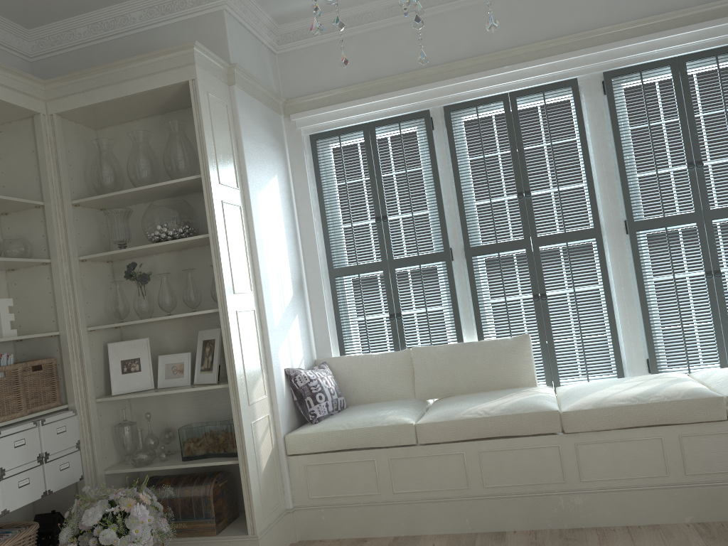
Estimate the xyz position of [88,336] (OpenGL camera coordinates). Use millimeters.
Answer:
(-1586, -366, -3629)

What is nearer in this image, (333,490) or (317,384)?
(333,490)

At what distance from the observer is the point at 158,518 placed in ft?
10.2

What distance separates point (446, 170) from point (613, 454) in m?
2.06

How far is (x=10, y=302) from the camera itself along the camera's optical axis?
333 centimetres

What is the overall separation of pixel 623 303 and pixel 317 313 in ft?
6.65

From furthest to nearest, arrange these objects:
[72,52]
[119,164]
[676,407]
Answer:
[72,52] > [119,164] > [676,407]

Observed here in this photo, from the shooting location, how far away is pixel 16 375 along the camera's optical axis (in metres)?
3.21

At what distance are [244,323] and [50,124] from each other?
5.25 feet

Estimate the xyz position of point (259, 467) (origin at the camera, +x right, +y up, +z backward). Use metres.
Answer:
(-0.57, -1.05, -3.41)

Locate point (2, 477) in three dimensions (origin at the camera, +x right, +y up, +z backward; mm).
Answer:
(-1683, -951, -2935)

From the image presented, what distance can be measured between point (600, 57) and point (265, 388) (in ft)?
9.58

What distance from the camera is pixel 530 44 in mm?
4060

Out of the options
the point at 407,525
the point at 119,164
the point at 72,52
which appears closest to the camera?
the point at 407,525

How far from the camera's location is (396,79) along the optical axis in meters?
4.31

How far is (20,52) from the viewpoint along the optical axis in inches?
158

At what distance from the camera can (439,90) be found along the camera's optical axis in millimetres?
4246

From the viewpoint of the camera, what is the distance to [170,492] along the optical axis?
345cm

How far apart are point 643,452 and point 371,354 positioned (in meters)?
1.78

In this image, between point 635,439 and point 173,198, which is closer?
point 635,439

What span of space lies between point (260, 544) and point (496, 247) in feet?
7.47

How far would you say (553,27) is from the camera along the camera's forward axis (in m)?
4.07
